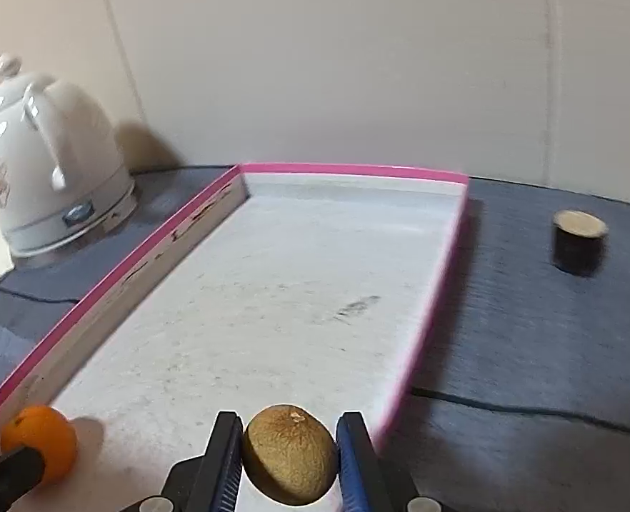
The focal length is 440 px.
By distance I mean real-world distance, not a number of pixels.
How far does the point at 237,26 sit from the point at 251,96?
0.068 metres

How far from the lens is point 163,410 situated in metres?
0.194

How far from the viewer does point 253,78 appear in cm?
36.3

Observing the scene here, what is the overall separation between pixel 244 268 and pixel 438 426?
0.531 feet

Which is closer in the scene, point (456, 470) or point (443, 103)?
point (456, 470)

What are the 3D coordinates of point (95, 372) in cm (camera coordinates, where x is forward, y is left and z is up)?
(22.2, 12.6, -6.4)

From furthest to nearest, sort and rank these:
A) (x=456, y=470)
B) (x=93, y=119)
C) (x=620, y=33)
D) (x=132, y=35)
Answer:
(x=132, y=35) → (x=93, y=119) → (x=620, y=33) → (x=456, y=470)

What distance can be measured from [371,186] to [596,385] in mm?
201

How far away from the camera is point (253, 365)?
21.0cm

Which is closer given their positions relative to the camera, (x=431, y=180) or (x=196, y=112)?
(x=431, y=180)

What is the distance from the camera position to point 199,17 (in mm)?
342

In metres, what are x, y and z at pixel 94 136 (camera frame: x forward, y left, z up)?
(0.348, 0.194, 0.112)

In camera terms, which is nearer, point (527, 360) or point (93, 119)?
point (527, 360)

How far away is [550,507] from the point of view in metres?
0.126

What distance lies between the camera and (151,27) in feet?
1.193

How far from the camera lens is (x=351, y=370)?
198 mm

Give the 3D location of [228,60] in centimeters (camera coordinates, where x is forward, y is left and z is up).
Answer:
(36.0, 7.4, 17.7)

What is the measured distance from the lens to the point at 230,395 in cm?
19.7

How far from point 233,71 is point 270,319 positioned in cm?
24.4

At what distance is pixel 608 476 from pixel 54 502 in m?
0.242

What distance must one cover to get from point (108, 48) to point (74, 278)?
0.257m

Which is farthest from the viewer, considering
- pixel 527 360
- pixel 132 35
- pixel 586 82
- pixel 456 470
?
pixel 132 35

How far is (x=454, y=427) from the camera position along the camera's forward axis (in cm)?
16.4
